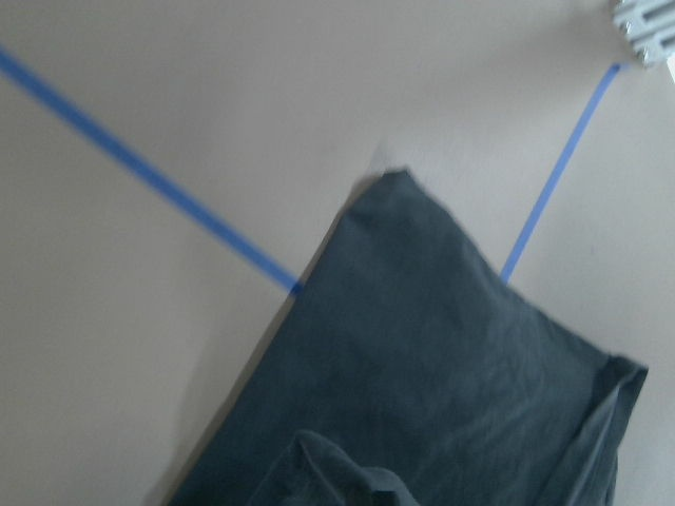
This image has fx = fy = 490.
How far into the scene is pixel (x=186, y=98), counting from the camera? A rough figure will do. 29 cm
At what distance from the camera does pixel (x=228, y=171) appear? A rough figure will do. 30 cm
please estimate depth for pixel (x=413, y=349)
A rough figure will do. 35 cm
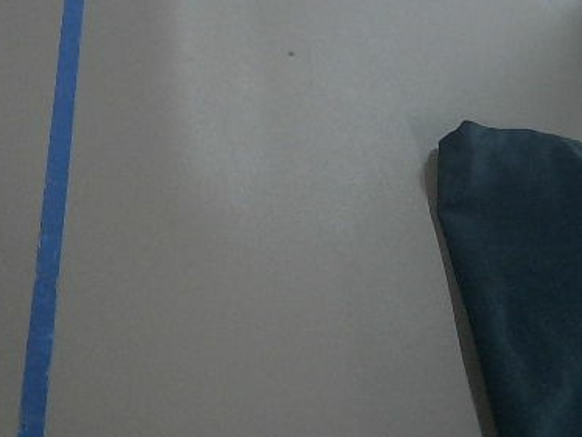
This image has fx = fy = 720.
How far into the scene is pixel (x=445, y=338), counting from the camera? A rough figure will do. 36 cm
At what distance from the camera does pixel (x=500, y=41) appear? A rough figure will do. 47 cm
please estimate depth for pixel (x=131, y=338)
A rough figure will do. 32 cm
